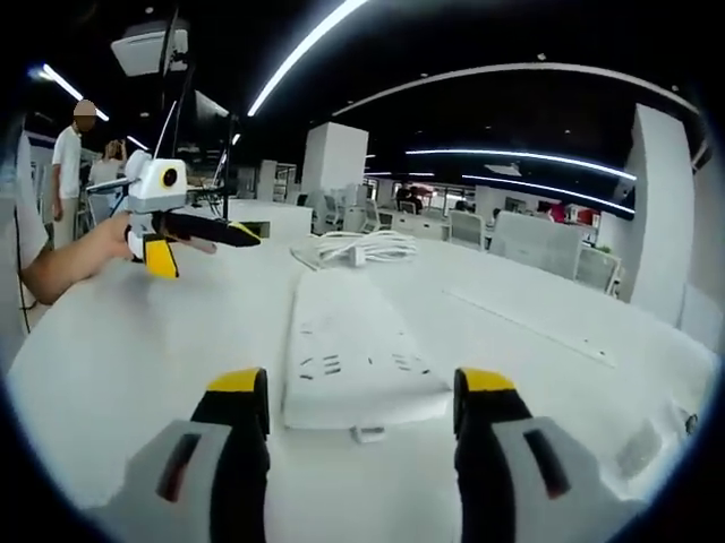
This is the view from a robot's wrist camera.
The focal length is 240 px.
The point at [199, 412] sits 0.06 metres from the camera.
The point at [358, 398] sits 0.11 metres from the camera.
In the real scene, the point at [199, 412] and the point at [239, 153] are separated by 6.23 metres, point to point.
Of the point at [543, 154] and the point at [239, 153], the one nearer the lens is the point at [543, 154].
Comparing how far the point at [304, 93] and the point at [534, 334] are from the camera, the nearer is the point at [534, 334].
From where the picture was taken, the point at [385, 196] is about 5.33 metres away.
